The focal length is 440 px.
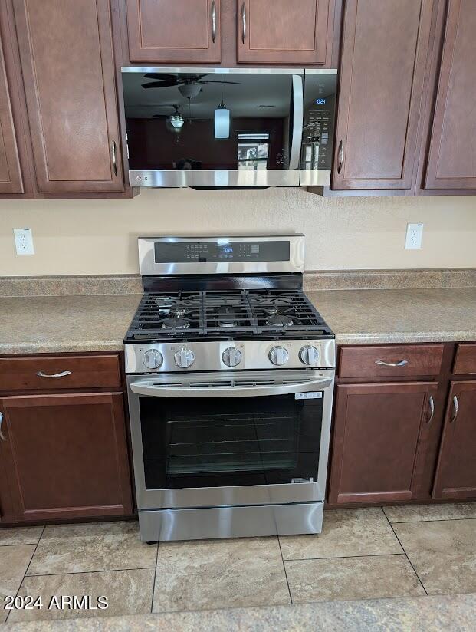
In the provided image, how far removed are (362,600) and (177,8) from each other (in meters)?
1.82

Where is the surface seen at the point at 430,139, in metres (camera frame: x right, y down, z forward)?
(0.78, -0.72, 1.78)

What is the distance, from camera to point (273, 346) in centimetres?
161

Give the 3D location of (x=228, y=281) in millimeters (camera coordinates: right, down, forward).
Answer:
(-49, -167, 2141)

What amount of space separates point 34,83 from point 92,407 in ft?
4.05

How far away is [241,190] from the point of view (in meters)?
2.09

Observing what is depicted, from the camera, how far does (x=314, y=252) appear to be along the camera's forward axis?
2.22 metres

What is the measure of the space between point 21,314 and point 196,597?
134 cm

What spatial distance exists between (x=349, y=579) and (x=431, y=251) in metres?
1.57

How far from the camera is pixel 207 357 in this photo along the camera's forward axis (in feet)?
5.28

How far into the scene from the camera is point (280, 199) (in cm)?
213

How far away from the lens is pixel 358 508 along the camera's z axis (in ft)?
6.69

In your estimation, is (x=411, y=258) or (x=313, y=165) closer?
(x=313, y=165)

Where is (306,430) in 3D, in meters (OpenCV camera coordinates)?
(0.27, 0.45, 1.73)

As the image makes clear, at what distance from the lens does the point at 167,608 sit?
1570 millimetres

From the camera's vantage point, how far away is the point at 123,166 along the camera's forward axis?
5.72 ft

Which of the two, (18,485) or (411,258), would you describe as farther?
(411,258)

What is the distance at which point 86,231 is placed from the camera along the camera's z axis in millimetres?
2115

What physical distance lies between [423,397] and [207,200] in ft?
4.29

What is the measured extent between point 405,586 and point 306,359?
37.5 inches
